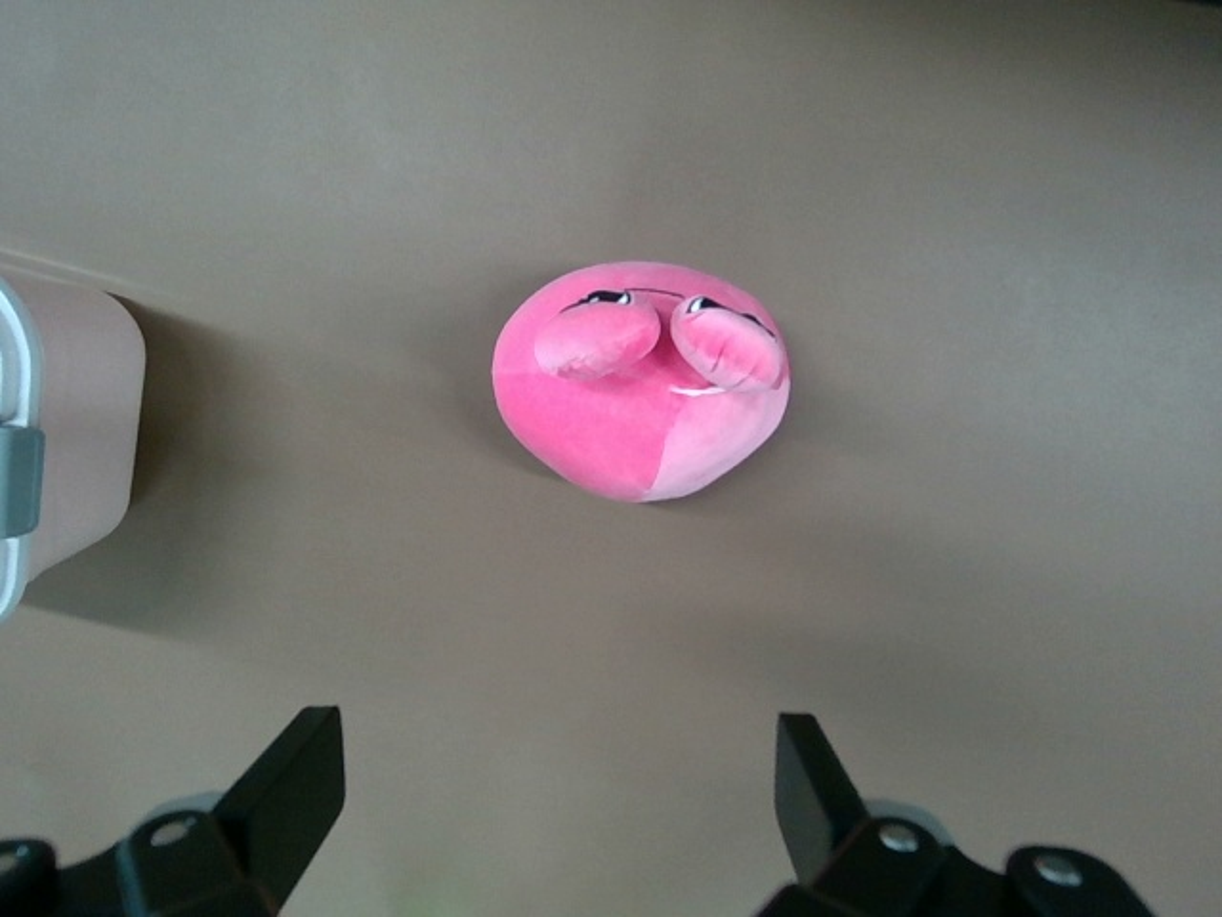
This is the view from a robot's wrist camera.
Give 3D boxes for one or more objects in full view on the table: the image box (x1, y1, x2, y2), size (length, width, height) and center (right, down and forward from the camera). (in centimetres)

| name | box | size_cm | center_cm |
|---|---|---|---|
| pink plush toy | [493, 262, 790, 502] | [16.1, 14.1, 19.0] | [1.4, -4.5, 44.0] |

